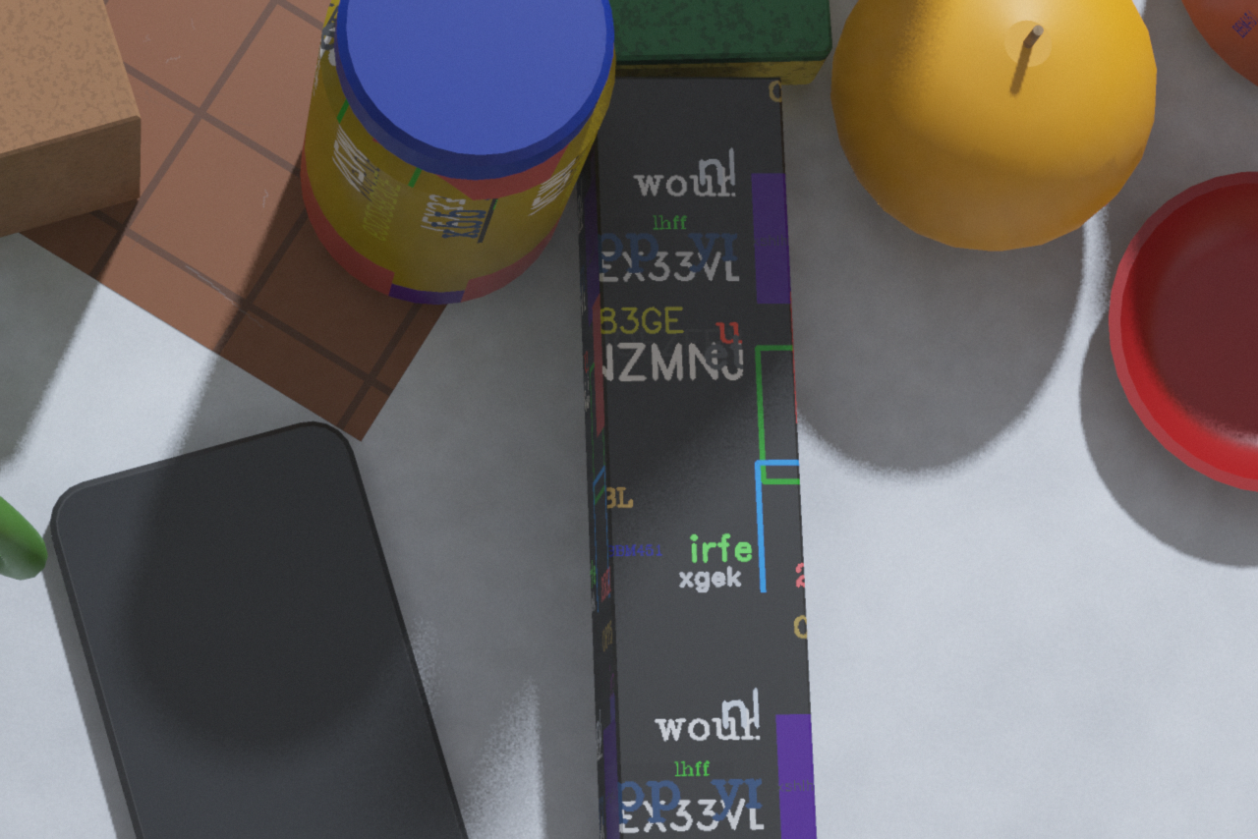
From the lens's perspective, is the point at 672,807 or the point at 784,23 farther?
the point at 784,23

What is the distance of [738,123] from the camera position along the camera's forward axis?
2.974ft

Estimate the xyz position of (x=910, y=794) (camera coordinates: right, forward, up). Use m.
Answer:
(0.069, 0.917, -0.092)

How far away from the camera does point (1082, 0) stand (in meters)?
0.891

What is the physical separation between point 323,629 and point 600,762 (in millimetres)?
74

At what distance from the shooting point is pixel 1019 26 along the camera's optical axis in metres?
0.884

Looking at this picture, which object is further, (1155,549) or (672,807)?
(1155,549)

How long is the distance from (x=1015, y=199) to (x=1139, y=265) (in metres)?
0.061

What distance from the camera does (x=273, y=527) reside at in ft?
2.958

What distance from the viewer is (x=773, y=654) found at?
2.888 feet

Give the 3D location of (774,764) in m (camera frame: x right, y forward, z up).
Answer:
(0.034, 0.875, -0.081)

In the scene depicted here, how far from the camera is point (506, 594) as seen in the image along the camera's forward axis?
2.999 feet

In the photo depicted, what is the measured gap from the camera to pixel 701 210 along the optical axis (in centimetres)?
90.1

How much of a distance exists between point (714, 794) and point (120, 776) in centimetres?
14.1

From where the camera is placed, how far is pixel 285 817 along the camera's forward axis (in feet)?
2.912

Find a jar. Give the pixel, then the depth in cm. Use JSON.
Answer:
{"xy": [451, 137], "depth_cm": 80.8}
